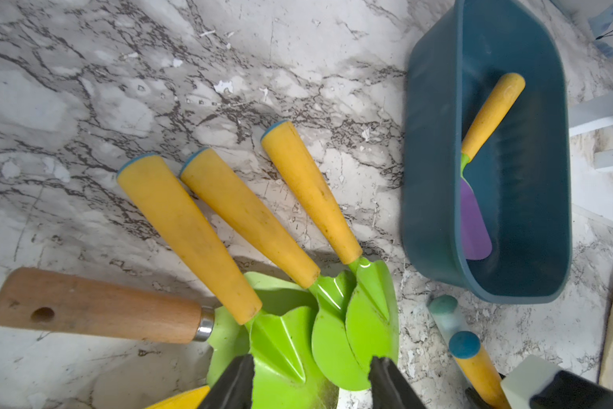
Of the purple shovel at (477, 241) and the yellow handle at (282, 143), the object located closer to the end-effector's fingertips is the yellow handle.
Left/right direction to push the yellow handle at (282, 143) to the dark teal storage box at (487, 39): right.
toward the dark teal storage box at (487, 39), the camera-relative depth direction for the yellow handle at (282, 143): farther
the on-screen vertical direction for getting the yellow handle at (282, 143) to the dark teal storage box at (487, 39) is up
